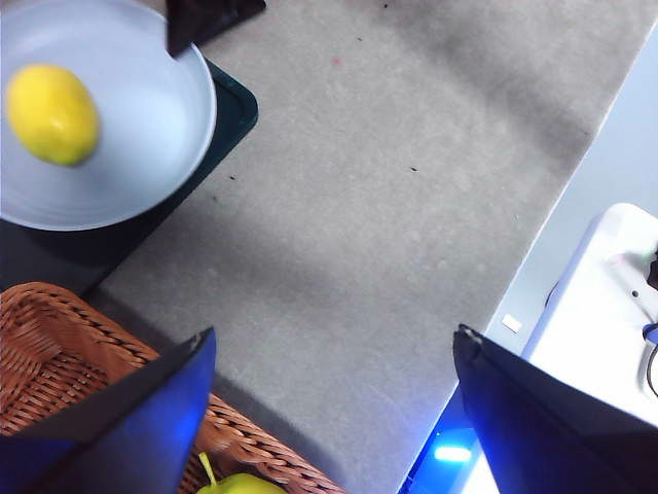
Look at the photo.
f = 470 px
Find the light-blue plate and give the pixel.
x=155, y=124
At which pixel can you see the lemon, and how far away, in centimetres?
x=51, y=114, 34.1 centimeters
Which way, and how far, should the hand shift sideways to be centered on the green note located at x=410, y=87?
I can't answer that: there isn't a green note in the photo.
